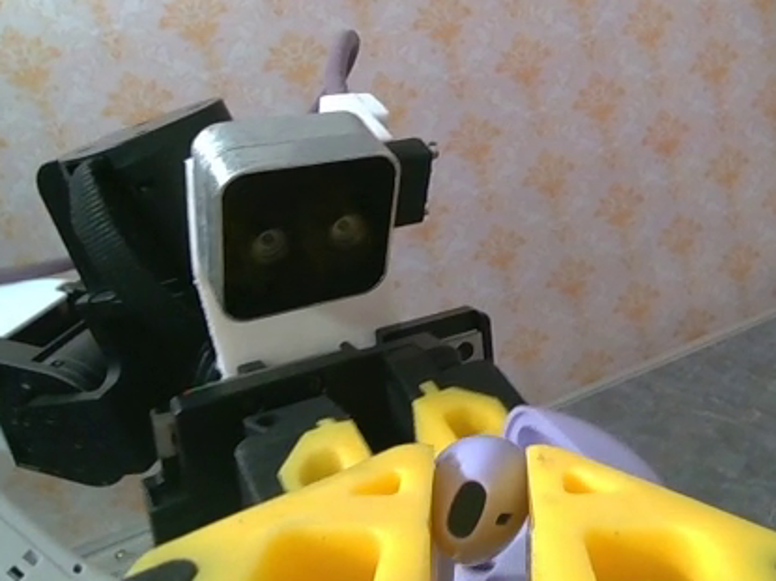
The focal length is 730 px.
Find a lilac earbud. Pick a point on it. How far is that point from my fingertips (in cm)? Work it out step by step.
Where the fingertips would meet: at (487, 481), depth ≈ 9.3 cm
Lilac earbud: at (479, 492), depth ≈ 8.4 cm
Forward = object depth − fingertip depth = 8.4 − 9.3 = -0.9 cm
Right of the fingertips ≈ -0.1 cm
Down from the fingertips ≈ -0.2 cm
Straight-line distance = √(forward² + right² + down²) = √((-0.9)² + (-0.1)² + (-0.2)²) = 0.9 cm
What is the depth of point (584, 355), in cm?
86.0
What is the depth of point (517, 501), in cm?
8.5
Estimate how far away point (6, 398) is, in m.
0.284
